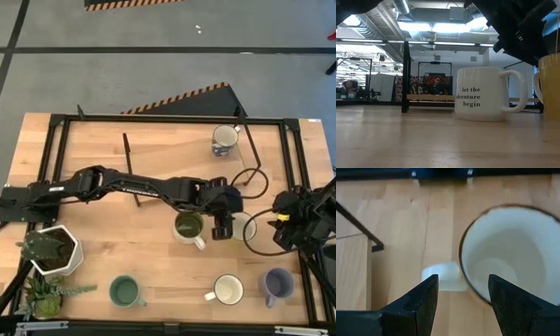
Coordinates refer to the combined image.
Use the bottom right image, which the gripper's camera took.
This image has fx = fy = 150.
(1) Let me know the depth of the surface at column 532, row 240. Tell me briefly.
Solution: The depth is 156 mm.
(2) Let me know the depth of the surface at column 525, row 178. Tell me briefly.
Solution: The depth is 295 mm.
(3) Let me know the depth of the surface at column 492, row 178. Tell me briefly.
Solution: The depth is 302 mm.
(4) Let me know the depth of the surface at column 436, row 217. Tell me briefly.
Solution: The depth is 276 mm.
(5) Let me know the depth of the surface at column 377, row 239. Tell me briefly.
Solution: The depth is 241 mm.
